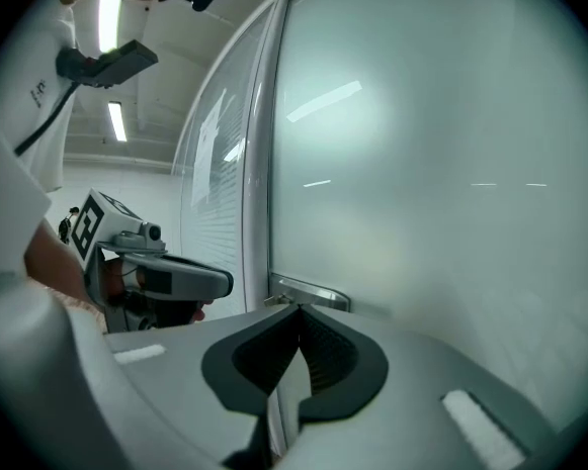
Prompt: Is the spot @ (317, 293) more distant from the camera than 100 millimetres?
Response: yes

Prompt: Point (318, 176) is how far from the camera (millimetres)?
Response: 230

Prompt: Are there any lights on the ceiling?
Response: Yes, long bright ceiling lights

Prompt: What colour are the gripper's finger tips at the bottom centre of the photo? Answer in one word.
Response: Black

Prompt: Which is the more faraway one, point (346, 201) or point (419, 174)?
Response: point (346, 201)

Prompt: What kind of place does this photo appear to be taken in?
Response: Indoors, in a room with white walls

